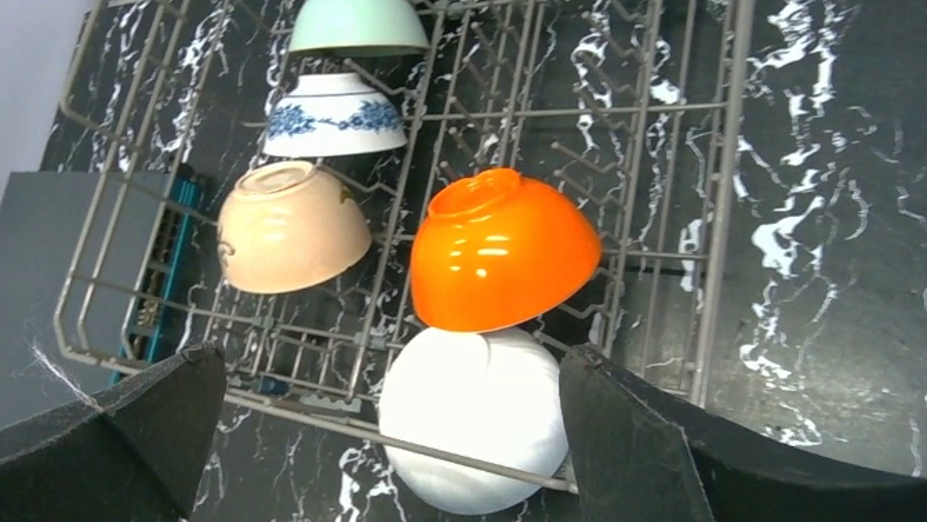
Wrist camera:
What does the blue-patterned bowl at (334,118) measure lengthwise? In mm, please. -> Around 100 millimeters.
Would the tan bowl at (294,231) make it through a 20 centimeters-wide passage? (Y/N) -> Y.
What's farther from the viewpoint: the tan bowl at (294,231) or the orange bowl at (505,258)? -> The tan bowl.
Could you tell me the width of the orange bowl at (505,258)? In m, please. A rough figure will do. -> Around 0.10 meters.
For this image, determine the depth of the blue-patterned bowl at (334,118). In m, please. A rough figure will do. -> Around 0.44 meters.
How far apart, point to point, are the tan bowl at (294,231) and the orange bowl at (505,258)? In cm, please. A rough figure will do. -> Around 16 centimeters.
